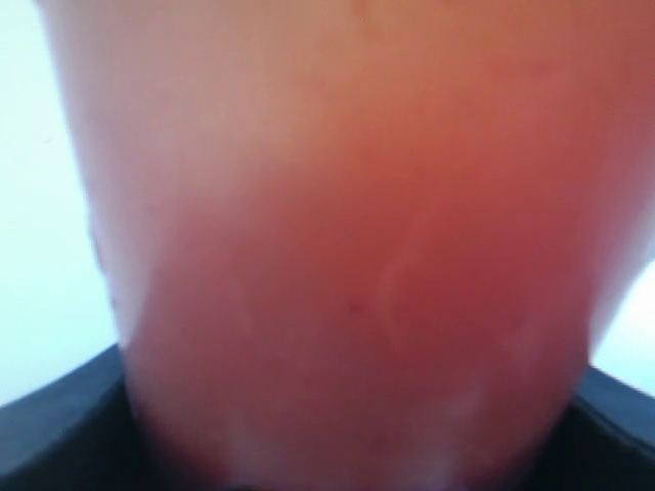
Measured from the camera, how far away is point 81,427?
6.8cm

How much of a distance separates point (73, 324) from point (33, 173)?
9.0 centimetres

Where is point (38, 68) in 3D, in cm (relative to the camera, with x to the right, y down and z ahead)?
(-16.3, -8.8, 28.9)

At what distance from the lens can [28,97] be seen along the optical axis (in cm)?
27.0

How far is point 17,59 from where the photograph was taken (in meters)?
0.296

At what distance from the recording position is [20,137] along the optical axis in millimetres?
247

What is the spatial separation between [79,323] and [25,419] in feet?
0.390

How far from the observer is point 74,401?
7.3 centimetres

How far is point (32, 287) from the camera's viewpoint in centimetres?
18.7

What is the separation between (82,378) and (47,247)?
0.141 m

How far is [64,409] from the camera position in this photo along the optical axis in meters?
0.070

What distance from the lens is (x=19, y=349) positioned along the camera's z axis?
0.558ft

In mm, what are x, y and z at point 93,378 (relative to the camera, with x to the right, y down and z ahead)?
(-36, 24, 79)

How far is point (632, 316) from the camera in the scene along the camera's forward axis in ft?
0.580

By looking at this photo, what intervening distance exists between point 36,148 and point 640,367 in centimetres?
26.4

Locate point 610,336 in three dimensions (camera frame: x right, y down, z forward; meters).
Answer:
(0.096, 0.038, 0.172)
